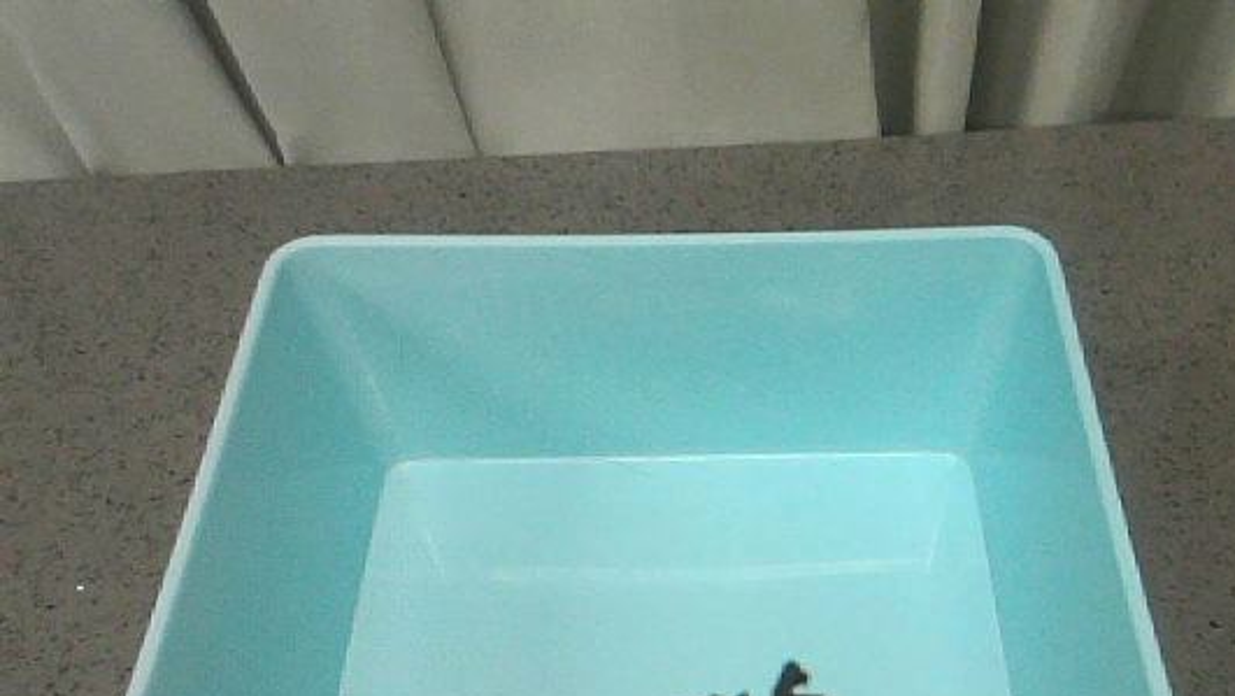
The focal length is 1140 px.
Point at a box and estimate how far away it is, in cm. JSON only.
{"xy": [536, 489], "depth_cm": 42.3}
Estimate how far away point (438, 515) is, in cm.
41.6
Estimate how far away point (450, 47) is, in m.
0.50
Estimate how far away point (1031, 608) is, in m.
0.36
